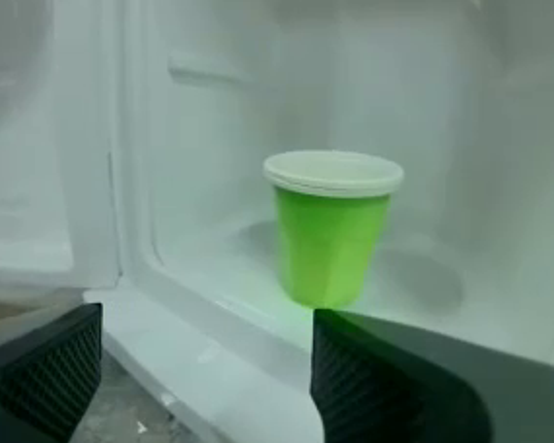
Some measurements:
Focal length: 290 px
Q: i need the depth for the spot at (273, 164)
(A) 7.9 cm
(B) 16.1 cm
A: B
Q: Judging from the image, how far is the spot at (273, 164) from the cup at (335, 226)?
(A) 2.4 cm
(B) 9.0 cm
(C) 17.4 cm
(D) 4.7 cm
A: D
Q: How far from the camera would you say the spot at (308, 26) is?
(A) 24.3 cm
(B) 52.7 cm
(C) 11.2 cm
(D) 5.1 cm
A: A
Q: Depth of the cup at (335, 226) from the viewer?
(A) 10.2 cm
(B) 15.1 cm
A: B
Q: Which has the lower depth value, the spot at (228, 360) or the spot at (45, 241)?
(A) the spot at (228, 360)
(B) the spot at (45, 241)
A: A
Q: What's the distance from my viewpoint to the spot at (160, 32)?
(A) 24.6 cm
(B) 16.0 cm
A: B
Q: Is the spot at (86, 70) less than 10 cm out from the lens?
(A) No
(B) Yes
A: A
Q: Work out how far the spot at (282, 306) is from the camera's viewpoint.
(A) 10.8 cm
(B) 17.7 cm
A: B
